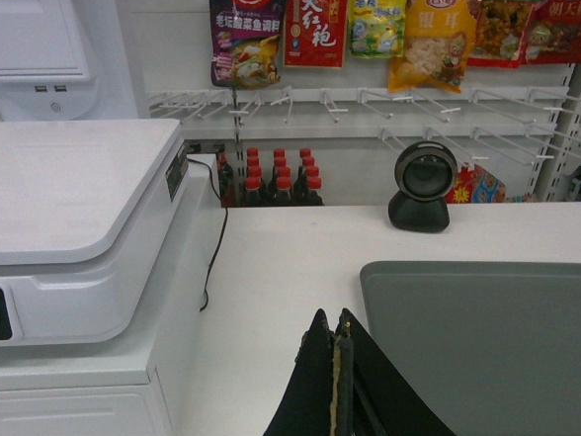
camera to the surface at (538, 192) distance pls About 1.222 m.
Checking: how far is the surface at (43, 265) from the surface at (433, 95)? ~1.014 m
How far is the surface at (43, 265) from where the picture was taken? Around 0.242 m.
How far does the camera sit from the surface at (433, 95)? Roughly 1.042 m.
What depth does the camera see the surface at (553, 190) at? It's 1.200 m away.
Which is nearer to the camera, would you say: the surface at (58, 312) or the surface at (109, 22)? The surface at (58, 312), it seems.
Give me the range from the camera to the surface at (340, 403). The depth is 0.077 m.
